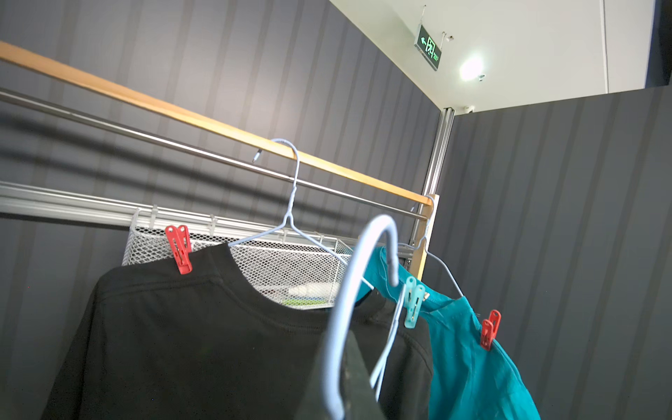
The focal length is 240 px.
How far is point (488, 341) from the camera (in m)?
0.326
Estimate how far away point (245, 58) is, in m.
0.418
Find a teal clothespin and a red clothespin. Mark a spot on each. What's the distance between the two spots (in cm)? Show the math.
Teal clothespin: pixel (414, 298), depth ~ 28.0 cm
Red clothespin: pixel (176, 233), depth ~ 26.7 cm
Offset across the image ~ 28.4 cm
Depth offset = 28.0 - 26.7 = 1.3 cm
Distance = sqrt(offset across the image**2 + depth offset**2) = sqrt(28.4**2 + 1.3**2) = 28.4 cm
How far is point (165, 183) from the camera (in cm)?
38.4
